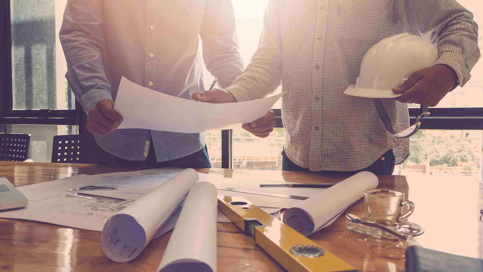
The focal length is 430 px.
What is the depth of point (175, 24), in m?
1.677
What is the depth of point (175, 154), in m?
1.622
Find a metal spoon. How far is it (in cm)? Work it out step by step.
Pixel: (374, 225)
Edge pixels: (345, 215), (407, 237)
Apparent size = √((407 - 345)² + (237 - 215)²) = 66 px
Actual size ≈ 11.5 cm
Depth = focal length × actual size / apparent size = 430 × 11.5 / 66 = 74.9 cm
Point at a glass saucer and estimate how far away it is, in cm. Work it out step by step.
Pixel: (385, 234)
Edge pixels: (345, 225), (423, 231)
Apparent size = √((423 - 345)² + (231 - 225)²) = 78 px
Actual size ≈ 14.0 cm
Depth = focal length × actual size / apparent size = 430 × 14.0 / 78 = 77.2 cm
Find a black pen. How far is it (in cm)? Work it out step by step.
Pixel: (301, 185)
Edge pixels: (260, 185), (336, 183)
Apparent size = √((336 - 260)² + (185 - 183)²) = 76 px
Actual size ≈ 19.9 cm
Depth = focal length × actual size / apparent size = 430 × 19.9 / 76 = 112.6 cm
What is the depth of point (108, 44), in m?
1.629
